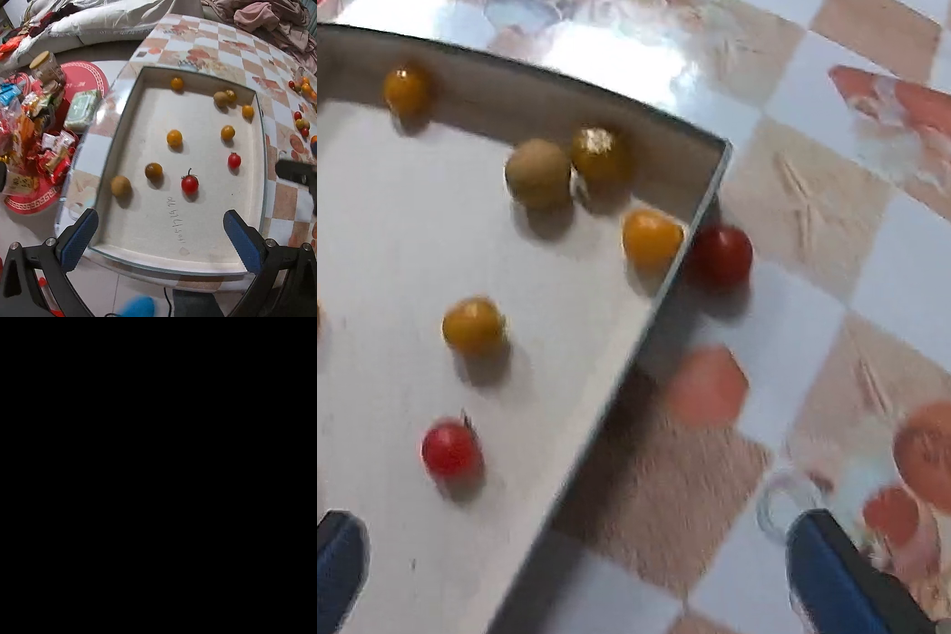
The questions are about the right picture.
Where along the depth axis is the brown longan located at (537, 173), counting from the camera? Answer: ~19.9 centimeters
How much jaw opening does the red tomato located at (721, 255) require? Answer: ~2.3 centimeters
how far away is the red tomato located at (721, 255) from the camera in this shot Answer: ~19.0 centimeters
